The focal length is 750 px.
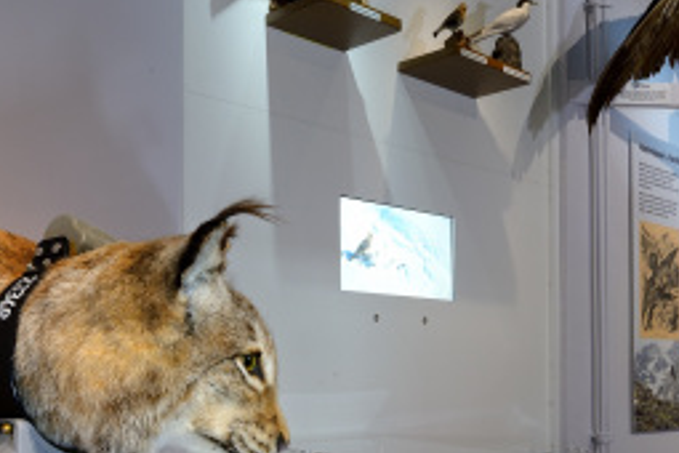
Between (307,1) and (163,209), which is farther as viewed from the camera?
(307,1)

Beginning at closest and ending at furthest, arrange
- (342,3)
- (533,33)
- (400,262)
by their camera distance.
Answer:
(342,3), (400,262), (533,33)

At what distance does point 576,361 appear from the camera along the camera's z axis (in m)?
3.44

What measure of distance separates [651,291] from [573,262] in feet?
1.81

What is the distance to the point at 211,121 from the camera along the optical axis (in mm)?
2537

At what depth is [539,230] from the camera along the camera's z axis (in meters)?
3.46

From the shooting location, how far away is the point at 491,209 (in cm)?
329

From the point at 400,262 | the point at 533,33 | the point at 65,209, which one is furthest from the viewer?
the point at 533,33

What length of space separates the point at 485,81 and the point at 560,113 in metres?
0.70

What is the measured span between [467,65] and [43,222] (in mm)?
1682

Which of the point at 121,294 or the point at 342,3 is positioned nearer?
the point at 121,294

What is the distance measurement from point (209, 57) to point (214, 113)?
0.17 meters

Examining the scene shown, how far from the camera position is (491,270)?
128 inches

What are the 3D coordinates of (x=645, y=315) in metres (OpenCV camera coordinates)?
(1.57, 0.45, 3.68)

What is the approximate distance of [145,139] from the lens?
2113mm

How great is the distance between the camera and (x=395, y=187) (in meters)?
3.00

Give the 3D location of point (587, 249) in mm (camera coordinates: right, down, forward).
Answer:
(1211, 110, 3577)

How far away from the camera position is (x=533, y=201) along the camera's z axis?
3466mm

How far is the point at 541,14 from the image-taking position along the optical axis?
3630mm

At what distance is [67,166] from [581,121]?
2515mm

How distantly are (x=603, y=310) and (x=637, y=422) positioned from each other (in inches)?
24.0

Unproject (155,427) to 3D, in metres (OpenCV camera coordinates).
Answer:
(-0.17, 0.19, 0.72)

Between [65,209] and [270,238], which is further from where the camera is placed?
[270,238]
